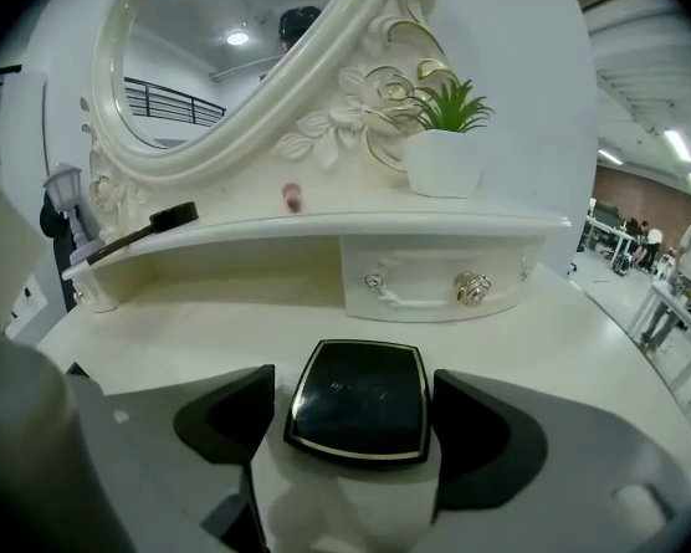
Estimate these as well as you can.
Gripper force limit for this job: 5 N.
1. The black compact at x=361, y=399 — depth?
81 millimetres
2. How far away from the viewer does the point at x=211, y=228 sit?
115 millimetres
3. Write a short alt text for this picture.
A gripper at a white vanity table with an ornate mirror and a small green plant.
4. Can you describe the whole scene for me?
A gripper is over a white vanity table, with a glossy black case edged in gold between its jaws. The vanity has an ornate mirror, a shelf holding a potted plant and a few small items, and a drawer with a decorative knob. To the right, a large room with tables and people is visible in the background.
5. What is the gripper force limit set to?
5 N
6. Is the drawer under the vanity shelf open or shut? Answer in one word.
Shut
